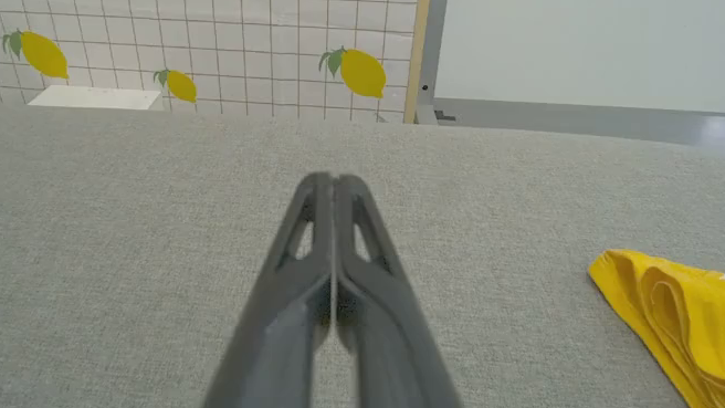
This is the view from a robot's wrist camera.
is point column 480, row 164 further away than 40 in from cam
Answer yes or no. No.
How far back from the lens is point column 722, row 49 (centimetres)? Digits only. 112.1
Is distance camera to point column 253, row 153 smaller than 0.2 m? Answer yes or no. No.
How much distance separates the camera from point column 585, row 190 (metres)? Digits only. 0.414
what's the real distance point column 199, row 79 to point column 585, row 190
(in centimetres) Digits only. 75.4
